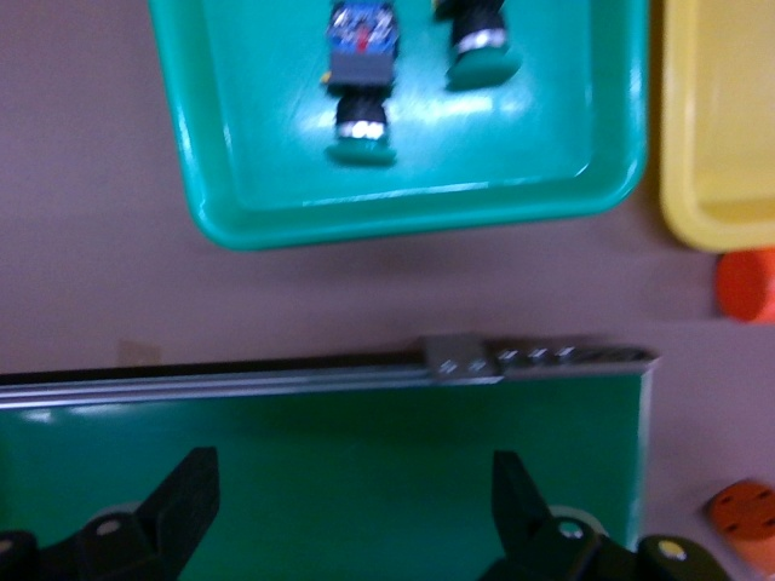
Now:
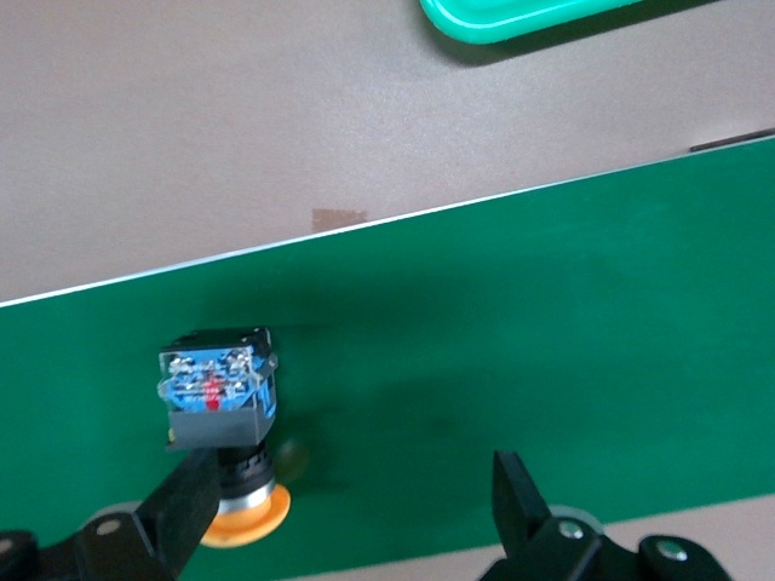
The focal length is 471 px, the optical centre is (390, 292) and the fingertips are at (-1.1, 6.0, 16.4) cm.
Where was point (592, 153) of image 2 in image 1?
[351, 331]
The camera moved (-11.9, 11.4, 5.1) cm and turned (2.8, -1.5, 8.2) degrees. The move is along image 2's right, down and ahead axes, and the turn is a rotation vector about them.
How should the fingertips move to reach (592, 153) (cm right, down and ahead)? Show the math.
Match in image 1: (351, 331)
Lens distortion: small
With the camera's turn undone = (351, 331) rotated by (-2.8, 1.5, -8.2) degrees = (371, 358)
Disparity in x = 371 - 592 = -221 px
Pixels from centre = 371 - 390 = -19 px
Depth = (focal length × move right - pixels from centre × move ahead) / disparity = (471 × (-11.9) - (-19) × 5.1) / (-221) = (-5604.9 - (-96.9)) / (-221) = -5508 / (-221) = 24.9 cm
Right of the camera ≈ 10.8 cm
Down from the camera ≈ -7.5 cm
From the fingertips = (right, down, depth) - fingertips = (10.8, -7.5, 24.9) - (-1.1, 6.0, 16.4) = (11.9, -13.5, 8.5) cm
Between the fingers? no
